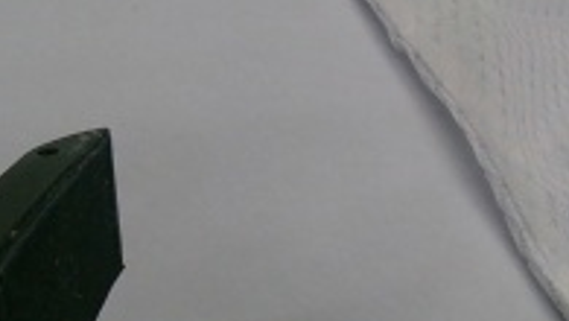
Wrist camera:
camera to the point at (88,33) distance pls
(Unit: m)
Approx. 0.197 metres.
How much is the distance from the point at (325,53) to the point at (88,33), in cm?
Approx. 7.5 centimetres.
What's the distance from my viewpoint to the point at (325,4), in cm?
Approx. 22.7 centimetres.
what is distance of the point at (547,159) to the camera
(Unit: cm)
Approx. 19.5 centimetres.
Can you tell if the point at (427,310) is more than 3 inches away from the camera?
Yes.
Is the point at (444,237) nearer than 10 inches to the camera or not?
Yes.
